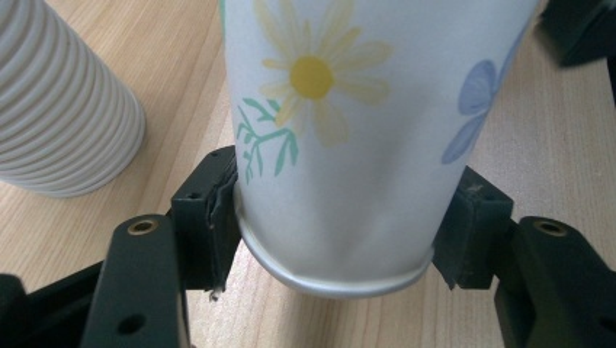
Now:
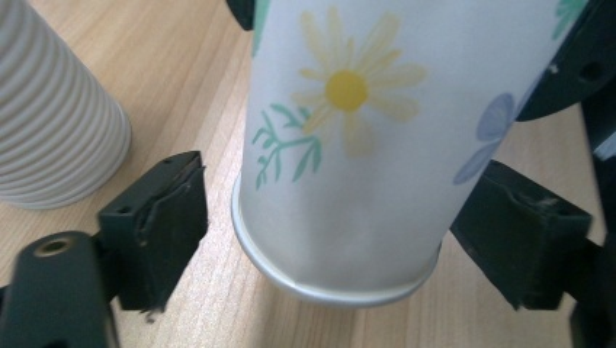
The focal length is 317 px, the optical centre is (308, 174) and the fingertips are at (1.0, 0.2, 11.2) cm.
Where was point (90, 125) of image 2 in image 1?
[106, 113]
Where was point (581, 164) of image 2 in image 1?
[611, 132]
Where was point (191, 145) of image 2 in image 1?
[204, 130]
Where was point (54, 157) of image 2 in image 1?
[74, 145]
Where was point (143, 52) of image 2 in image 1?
[152, 38]
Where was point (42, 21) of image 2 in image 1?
[52, 11]
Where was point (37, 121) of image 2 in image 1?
[55, 110]
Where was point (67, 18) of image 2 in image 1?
[77, 8]
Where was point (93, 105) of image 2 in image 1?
[107, 93]
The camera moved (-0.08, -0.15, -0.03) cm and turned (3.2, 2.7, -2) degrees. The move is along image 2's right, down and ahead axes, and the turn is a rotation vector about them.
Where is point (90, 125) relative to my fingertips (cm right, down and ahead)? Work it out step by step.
Same point in image 1: (106, 113)
Lens distortion: small
Without the rotation = (106, 113) rotated by (-3.2, -2.7, 2) degrees = (89, 122)
Disparity in y = 122 - 125 = -3 px, too small to triangulate
Estimated depth ≈ 14.2 cm
Right of the camera = (x - centre x) × depth / focal length = (90 - 308) × 14.2 / 317 = -9.8 cm
Down from the camera = (y - centre y) × depth / focal length = (125 - 174) × 14.2 / 317 = -2.2 cm
Offset = (right, down, depth) - fingertips = (-9.8, -2.2, 14.2) - (1.0, 0.2, 11.2) = (-10.8, -2.4, 3.0) cm
Between the fingers? no
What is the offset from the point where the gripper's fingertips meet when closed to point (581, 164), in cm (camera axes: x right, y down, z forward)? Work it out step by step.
Same point in image 1: (611, 132)
Lens distortion: small
Without the rotation = (611, 132) rotated by (-3.2, -2.7, 2) degrees = (583, 161)
Disparity in y = 161 - 164 = -3 px, too small to triangulate
Estimated depth ≈ 16.6 cm
Right of the camera ≈ 14.5 cm
Down from the camera ≈ -0.5 cm
Offset = (right, down, depth) - fingertips = (14.5, -0.5, 16.6) - (1.0, 0.2, 11.2) = (13.5, -0.7, 5.4) cm
Between the fingers? no
